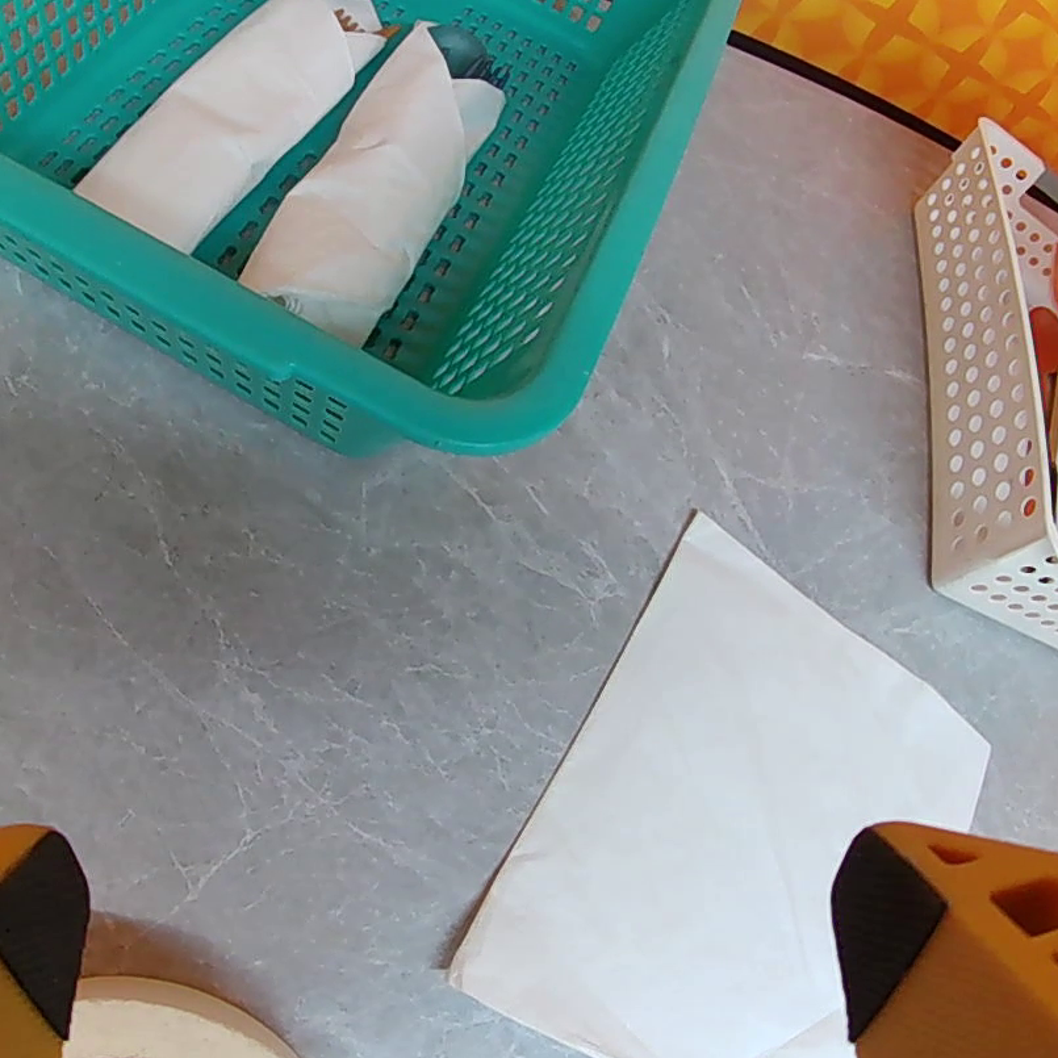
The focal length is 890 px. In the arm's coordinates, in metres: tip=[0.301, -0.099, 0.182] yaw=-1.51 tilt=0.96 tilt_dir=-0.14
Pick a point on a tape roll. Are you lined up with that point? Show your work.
Tape roll: at (130, 1021)
Spot straight below the gripper: (238, 840)
Error right in the image ≈ -0.032 m
Error up in the image ≈ -0.054 m
Image right, in the arm's axes = (cos(yaw), sin(yaw)) = (cos(-1.51), sin(-1.51)) = (0.061, -0.998)
Image up, in the arm's axes = (-sin(yaw), cos(yaw)) = (0.998, 0.061)
Move = error right * image right + error up * image up = -0.032 * (0.061, -0.998) + (-0.054) * (0.998, 0.061) = (-0.056, 0.029) m
Target = tip + move = (0.301, -0.099) + (-0.056, 0.029) = (0.245, -0.070) m
Distance to move = sqrt((-0.056)^2 + 0.029^2) = 0.063 m
Lined up (within 0.02 m)? 0.063 >= 0.02, so no
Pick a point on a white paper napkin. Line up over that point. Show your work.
White paper napkin: at (649, 923)
Spot straight below the gripper: (238, 840)
Error right in the image ≈ 0.137 m
Error up in the image ≈ -0.033 m
Image right, in the arm's axes = (cos(yaw), sin(yaw)) = (cos(-1.51), sin(-1.51)) = (0.061, -0.998)
Image up, in the arm's axes = (-sin(yaw), cos(yaw)) = (0.998, 0.061)
Move = error right * image right + error up * image up = 0.137 * (0.061, -0.998) + (-0.033) * (0.998, 0.061) = (-0.025, -0.139) m
Target = tip + move = (0.301, -0.099) + (-0.025, -0.139) = (0.276, -0.238) m
Distance to move = sqrt((-0.025)^2 + (-0.139)^2) = 0.141 m
Lined up before moving (within 0.02 m)? 0.141 >= 0.02, so no
